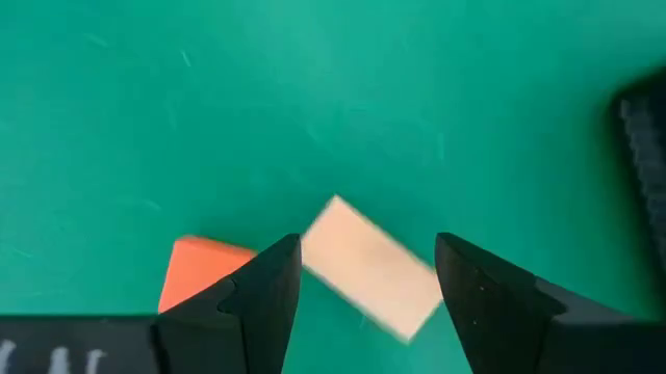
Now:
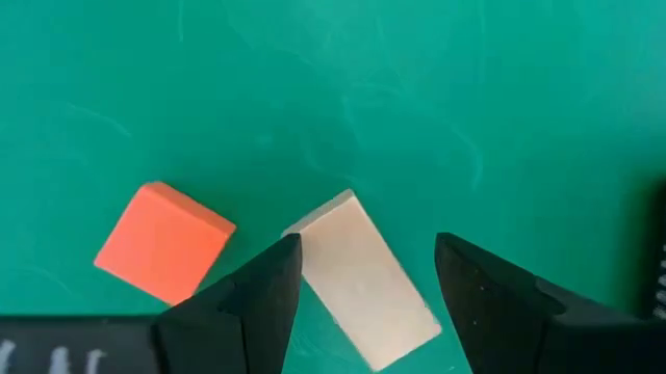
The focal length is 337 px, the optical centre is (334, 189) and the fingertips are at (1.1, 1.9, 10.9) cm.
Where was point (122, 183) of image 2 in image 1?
[163, 244]
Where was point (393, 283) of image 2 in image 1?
[397, 259]
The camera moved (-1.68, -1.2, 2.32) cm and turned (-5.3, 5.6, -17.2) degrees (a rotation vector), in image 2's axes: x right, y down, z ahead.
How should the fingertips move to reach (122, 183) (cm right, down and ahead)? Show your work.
In image 1: (163, 244)
Lens distortion: small
With the camera's turn undone = (163, 244) rotated by (5.3, -5.6, 17.2) degrees = (116, 154)
Shift in y = 154 - 183 = -29 px
Pixels from centre = 154 - 189 = -35 px
Depth = (focal length * move down - pixels from centre * move ahead) / shift = (337 * (-1.2) - (-35) * 2.32) / (-29) = (-404.4 - (-81.2)) / (-29) = -323.2 / (-29) = 11.1 cm
Right of the camera = (x - centre x) * depth / focal length = (122 - 334) * 11.1 / 337 = -7.0 cm
Down from the camera = (y - centre y) * depth / focal length = (183 - 189) * 11.1 / 337 = -0.2 cm
From the fingertips = (right, down, depth) - fingertips = (-7.0, -0.2, 11.1) - (1.1, 1.9, 10.9) = (-8.1, -2.1, 0.2) cm
Between the fingers? no
